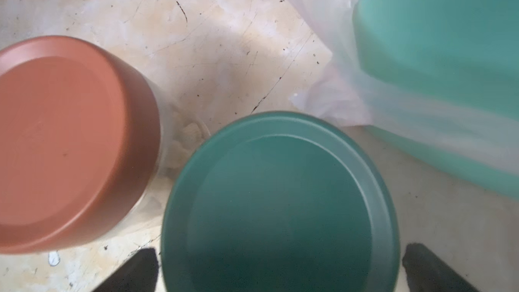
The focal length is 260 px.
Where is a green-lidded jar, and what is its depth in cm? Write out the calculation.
Location: (279, 227)
Endpoints: (161, 233), (398, 233)
Size in pixels = 398 − 161 = 237 px
Physical size ≈ 7.9 cm
Depth = focal length × physical size ÷ size in pixels = 260 × 7.9 ÷ 237 = 8.7 cm
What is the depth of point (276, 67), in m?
0.218
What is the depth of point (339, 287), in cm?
8.2
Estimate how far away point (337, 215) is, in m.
0.087
